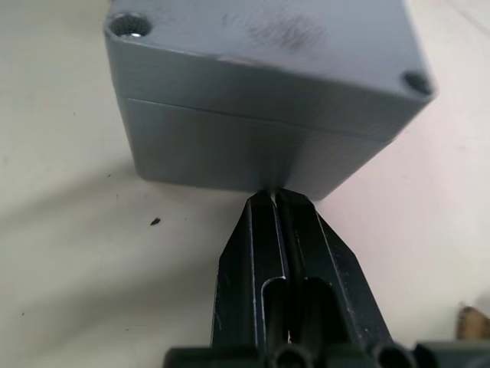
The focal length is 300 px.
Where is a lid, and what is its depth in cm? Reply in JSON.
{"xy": [268, 31], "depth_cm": 5.9}
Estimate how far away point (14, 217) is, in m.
0.086
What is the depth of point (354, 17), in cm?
6.9
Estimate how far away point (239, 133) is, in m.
0.070
